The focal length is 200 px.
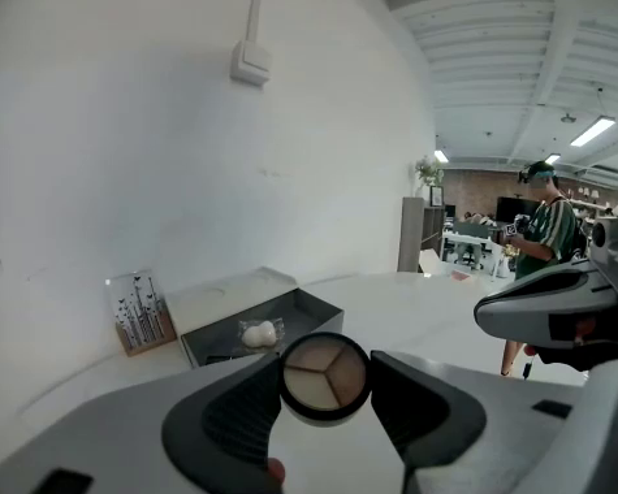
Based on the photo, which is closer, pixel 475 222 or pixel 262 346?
pixel 262 346

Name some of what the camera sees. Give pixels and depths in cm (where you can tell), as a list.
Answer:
- small card stand (139, 312)
- round makeup compact (325, 377): 8.8 cm
- person (543, 238)
- grey box (255, 312): 34.4 cm

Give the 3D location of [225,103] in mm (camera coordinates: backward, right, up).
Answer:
(-367, -185, 314)

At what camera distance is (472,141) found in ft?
10.992

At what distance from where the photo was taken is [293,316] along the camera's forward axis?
40.2cm

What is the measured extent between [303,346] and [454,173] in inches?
241.89

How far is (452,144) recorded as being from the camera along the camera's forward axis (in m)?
3.726

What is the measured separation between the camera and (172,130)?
0.310 m

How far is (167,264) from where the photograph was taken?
34.2 centimetres

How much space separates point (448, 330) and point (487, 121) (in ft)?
13.794

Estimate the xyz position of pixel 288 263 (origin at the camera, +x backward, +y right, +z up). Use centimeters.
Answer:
(-55.8, -6.0, -4.6)

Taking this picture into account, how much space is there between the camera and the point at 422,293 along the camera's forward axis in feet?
1.605

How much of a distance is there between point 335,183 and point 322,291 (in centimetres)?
36.6

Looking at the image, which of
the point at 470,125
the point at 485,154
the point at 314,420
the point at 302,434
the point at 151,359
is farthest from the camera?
the point at 485,154

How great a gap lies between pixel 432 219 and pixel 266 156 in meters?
1.306

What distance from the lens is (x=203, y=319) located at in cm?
28.1

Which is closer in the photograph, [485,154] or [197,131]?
[197,131]

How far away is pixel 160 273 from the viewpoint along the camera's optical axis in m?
0.334
